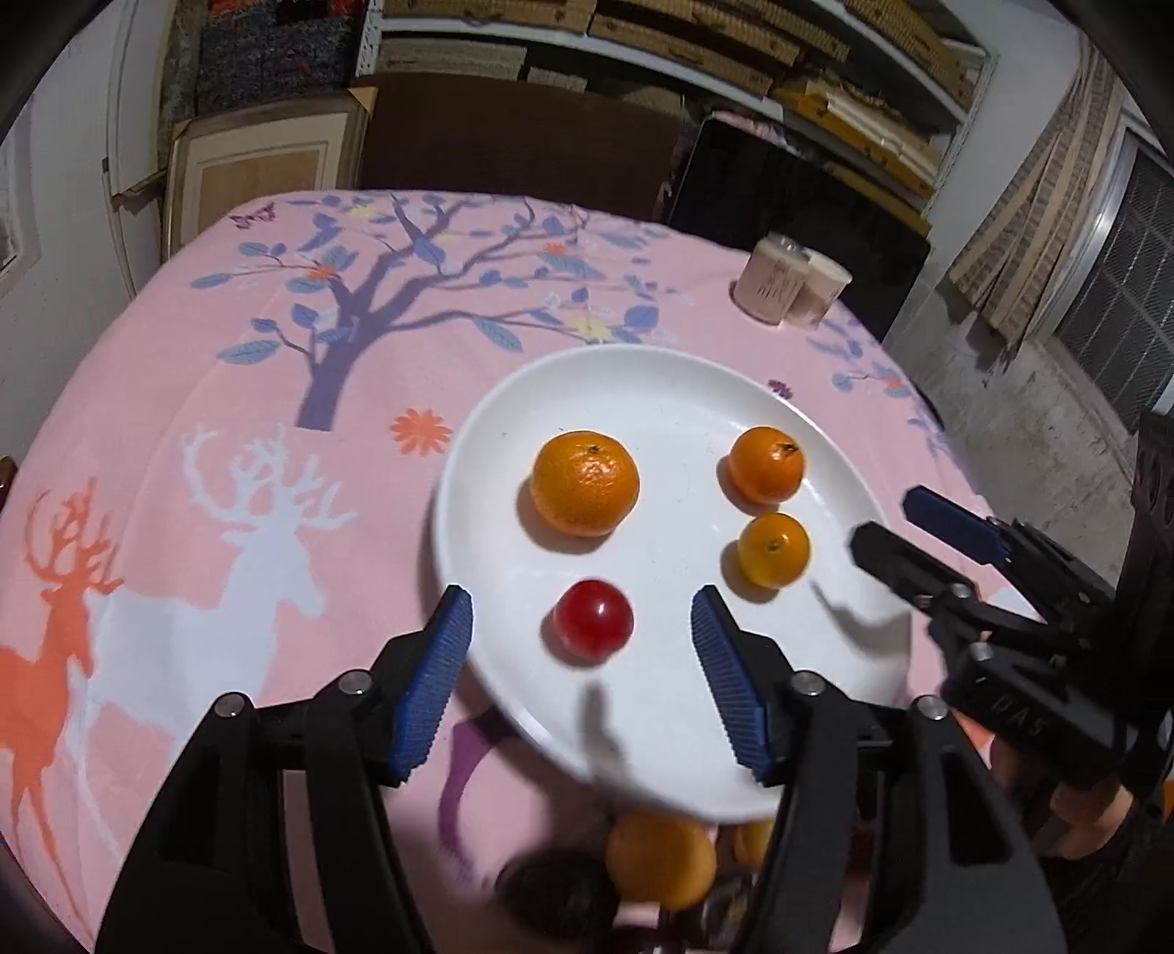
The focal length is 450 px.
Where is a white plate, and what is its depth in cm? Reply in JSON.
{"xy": [633, 723], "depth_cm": 16.0}
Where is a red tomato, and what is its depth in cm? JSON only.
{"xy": [593, 614], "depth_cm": 15.6}
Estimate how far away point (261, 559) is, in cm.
16.1
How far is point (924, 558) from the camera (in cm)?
11.8
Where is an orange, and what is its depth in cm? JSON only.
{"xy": [585, 481], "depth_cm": 18.2}
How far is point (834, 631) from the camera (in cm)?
21.2
